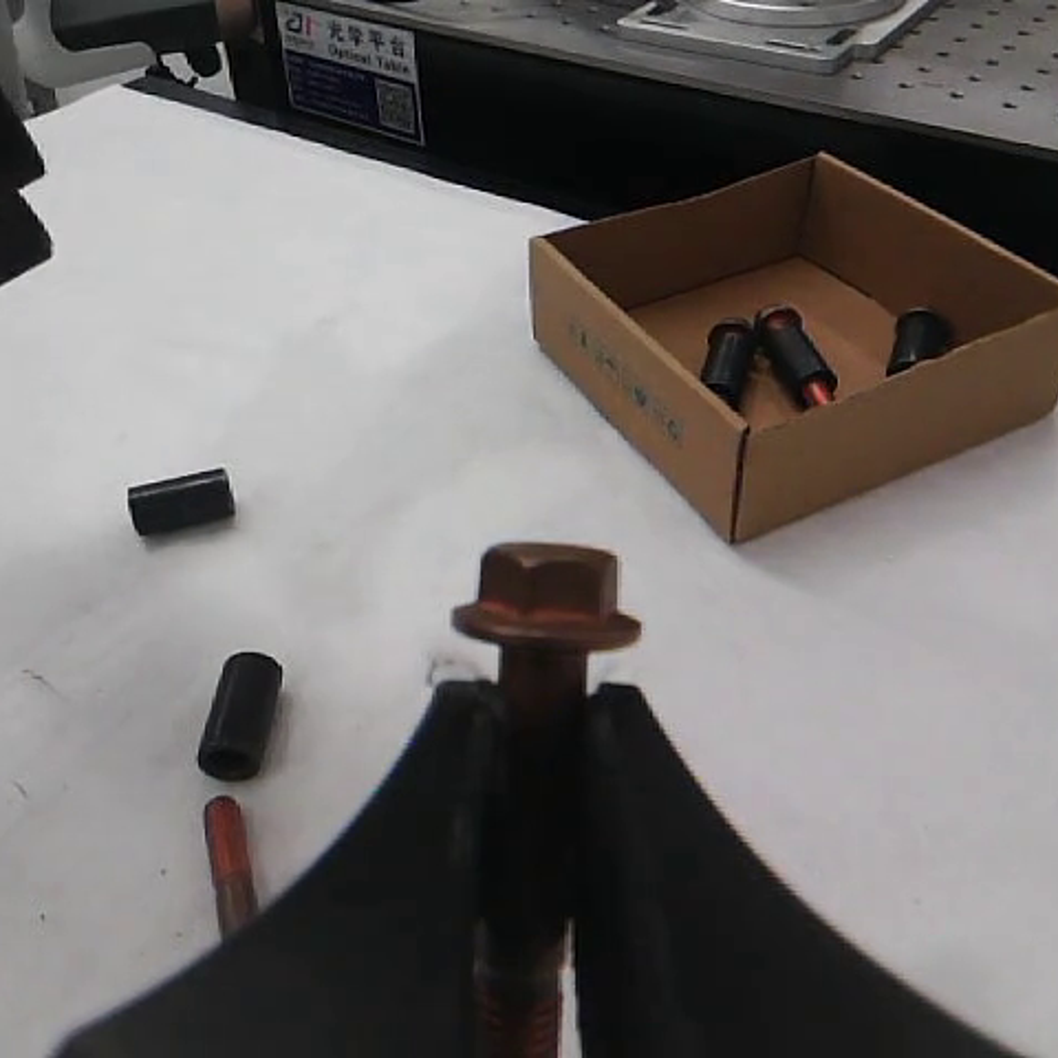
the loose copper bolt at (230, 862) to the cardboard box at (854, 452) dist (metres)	0.23
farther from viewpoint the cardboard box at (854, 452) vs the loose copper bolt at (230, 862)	cardboard box
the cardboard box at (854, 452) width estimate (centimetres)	17
